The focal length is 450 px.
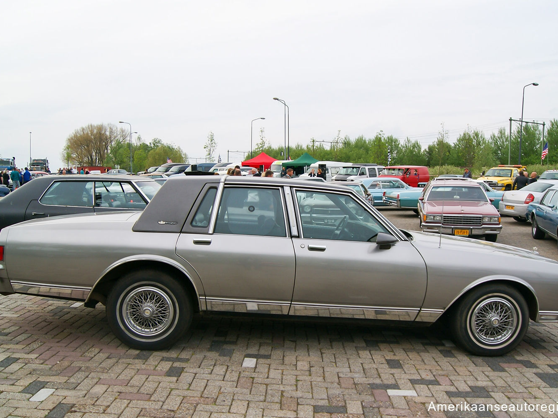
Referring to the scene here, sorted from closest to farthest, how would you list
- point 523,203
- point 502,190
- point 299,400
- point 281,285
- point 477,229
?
point 299,400 → point 281,285 → point 477,229 → point 523,203 → point 502,190

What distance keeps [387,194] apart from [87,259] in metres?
18.4

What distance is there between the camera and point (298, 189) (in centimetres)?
442

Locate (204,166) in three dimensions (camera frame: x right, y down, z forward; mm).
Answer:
(-6692, -3837, 40910)

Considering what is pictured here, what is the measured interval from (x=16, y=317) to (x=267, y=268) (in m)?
3.15

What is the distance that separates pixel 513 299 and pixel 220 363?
2.73 meters

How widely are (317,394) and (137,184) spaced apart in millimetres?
5461

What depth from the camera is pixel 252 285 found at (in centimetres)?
413

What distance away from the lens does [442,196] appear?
12296 mm

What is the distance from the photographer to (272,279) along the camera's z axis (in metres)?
4.11

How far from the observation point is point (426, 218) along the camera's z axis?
11.2 m

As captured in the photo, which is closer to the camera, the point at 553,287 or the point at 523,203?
the point at 553,287

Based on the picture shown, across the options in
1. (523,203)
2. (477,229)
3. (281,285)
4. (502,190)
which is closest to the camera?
(281,285)

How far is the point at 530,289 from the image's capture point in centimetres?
414

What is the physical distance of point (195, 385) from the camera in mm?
3544

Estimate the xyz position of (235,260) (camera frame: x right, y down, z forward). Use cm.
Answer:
(-39, 47, 411)

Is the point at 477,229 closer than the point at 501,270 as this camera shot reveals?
No

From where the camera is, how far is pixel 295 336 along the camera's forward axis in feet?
15.3

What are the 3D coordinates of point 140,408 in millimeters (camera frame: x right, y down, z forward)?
(-971, 1403, 3198)

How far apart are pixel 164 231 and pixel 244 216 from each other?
764 mm

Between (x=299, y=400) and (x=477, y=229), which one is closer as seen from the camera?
(x=299, y=400)

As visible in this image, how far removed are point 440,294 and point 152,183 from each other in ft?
19.0

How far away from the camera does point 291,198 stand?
4.37 metres
